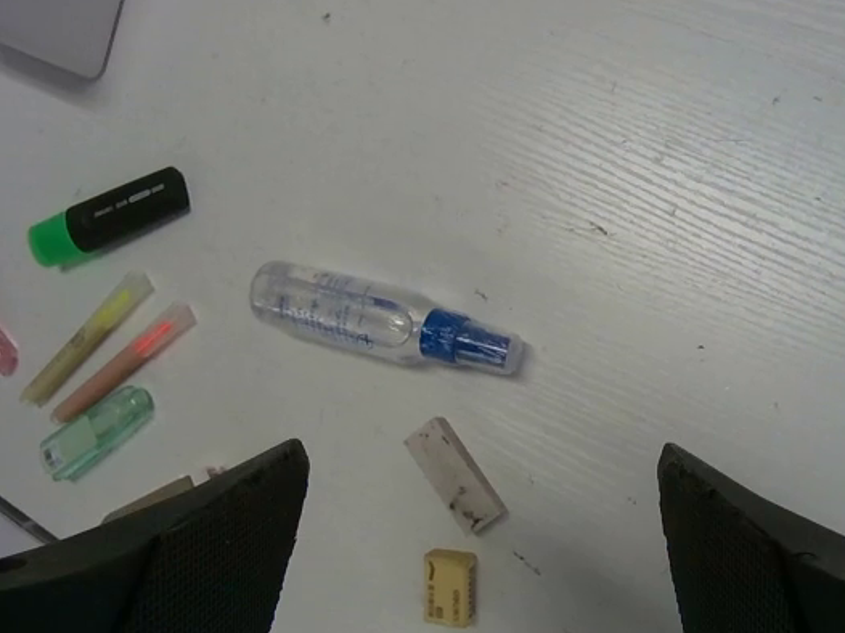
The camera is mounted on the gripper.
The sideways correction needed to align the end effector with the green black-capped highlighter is 19.9 centimetres left.
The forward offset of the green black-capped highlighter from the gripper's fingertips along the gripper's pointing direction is 20.7 centimetres.
